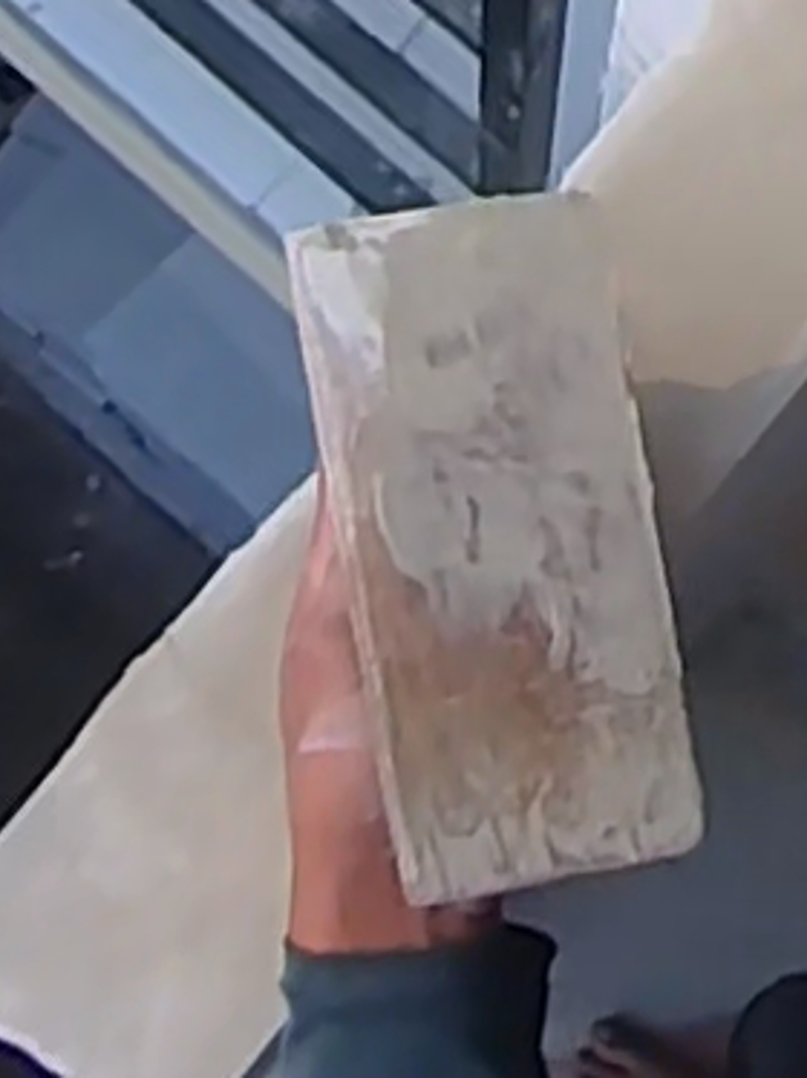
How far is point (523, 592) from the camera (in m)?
0.49
